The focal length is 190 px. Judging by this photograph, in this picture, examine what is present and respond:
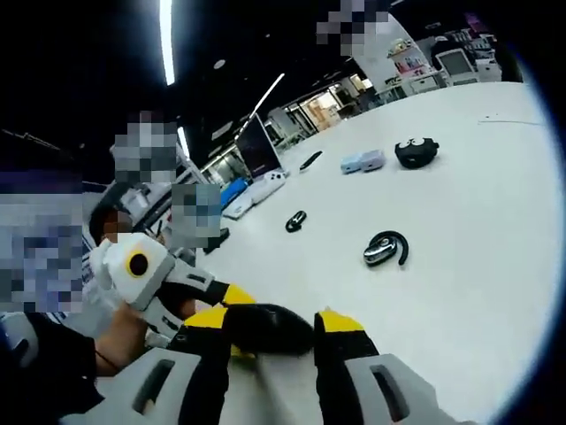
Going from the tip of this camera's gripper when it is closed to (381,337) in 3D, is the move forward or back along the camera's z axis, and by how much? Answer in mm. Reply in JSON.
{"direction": "back", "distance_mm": 34}

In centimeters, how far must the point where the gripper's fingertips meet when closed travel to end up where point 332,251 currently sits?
9.2

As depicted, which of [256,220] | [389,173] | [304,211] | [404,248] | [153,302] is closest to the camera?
[404,248]

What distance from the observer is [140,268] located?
14.5 cm

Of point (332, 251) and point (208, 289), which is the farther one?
point (332, 251)

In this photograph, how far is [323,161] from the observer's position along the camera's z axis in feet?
1.724

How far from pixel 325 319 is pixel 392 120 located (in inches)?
24.73

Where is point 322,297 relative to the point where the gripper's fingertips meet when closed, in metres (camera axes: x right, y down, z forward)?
(0.031, 0.012, 0.031)

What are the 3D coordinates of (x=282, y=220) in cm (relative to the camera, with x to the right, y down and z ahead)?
(1.2, -0.8, 36.8)

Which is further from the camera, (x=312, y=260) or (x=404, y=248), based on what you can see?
(x=312, y=260)

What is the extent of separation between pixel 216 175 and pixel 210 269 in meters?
5.844

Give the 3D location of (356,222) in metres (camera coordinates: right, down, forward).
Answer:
(0.098, -0.002, 0.212)

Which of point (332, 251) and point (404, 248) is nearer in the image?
point (404, 248)

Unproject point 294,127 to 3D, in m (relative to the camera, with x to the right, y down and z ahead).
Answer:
(0.603, -3.283, 5.692)

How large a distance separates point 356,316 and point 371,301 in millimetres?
16

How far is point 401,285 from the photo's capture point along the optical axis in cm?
11.4

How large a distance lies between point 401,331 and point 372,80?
525.6cm

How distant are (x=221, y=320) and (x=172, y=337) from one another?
10.0 centimetres

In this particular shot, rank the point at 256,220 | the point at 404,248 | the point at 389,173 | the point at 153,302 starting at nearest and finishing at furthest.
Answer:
1. the point at 404,248
2. the point at 153,302
3. the point at 389,173
4. the point at 256,220

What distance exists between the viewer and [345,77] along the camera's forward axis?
4266 mm

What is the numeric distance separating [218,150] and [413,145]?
6.226m

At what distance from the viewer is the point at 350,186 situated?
0.969 feet

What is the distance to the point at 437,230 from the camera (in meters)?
0.121

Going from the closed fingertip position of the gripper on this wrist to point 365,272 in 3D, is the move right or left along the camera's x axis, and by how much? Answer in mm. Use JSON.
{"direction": "right", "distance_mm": 68}

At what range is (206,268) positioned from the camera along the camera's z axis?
0.425m

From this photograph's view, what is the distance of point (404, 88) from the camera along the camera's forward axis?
2.218 m

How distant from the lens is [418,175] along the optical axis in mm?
190
